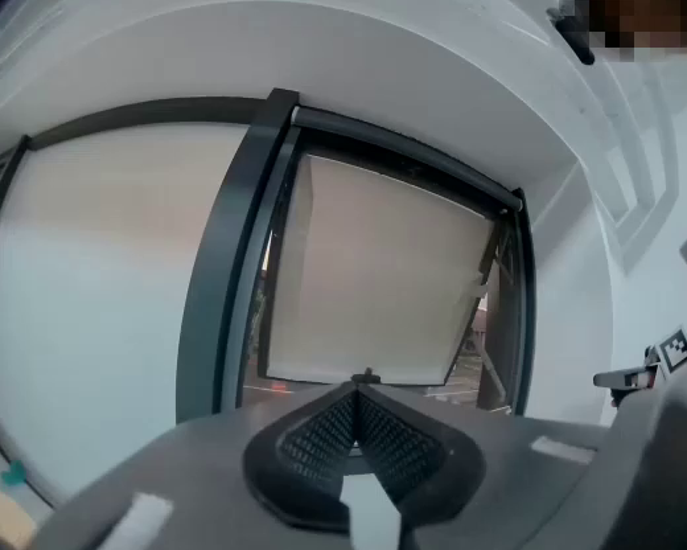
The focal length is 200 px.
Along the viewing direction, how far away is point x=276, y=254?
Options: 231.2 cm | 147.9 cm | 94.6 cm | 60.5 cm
60.5 cm
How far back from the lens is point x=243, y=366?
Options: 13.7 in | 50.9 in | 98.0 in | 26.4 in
13.7 in
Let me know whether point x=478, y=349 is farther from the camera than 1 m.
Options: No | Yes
No
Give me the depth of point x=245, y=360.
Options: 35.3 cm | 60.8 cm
35.3 cm
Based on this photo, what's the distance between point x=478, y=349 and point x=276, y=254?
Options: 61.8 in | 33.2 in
33.2 in
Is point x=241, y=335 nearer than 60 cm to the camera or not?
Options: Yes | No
Yes
